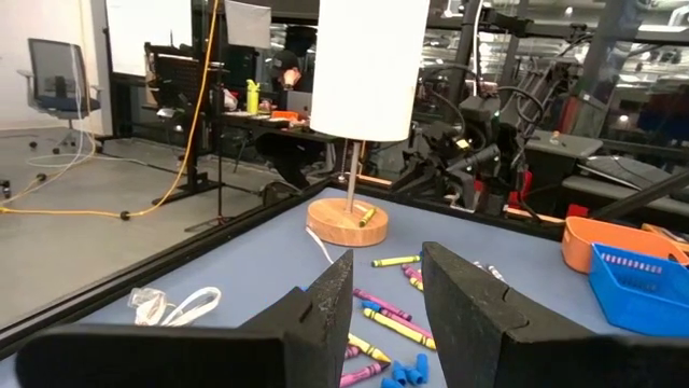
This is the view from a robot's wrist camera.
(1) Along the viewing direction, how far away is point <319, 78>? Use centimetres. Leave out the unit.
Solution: 49.1
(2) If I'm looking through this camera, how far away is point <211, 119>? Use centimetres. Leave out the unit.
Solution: 234.9
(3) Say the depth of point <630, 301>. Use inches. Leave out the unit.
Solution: 15.8
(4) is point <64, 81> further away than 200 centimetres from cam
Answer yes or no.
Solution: Yes
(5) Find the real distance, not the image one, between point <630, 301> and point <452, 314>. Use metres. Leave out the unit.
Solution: 0.453
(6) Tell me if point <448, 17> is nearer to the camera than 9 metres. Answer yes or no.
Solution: Yes
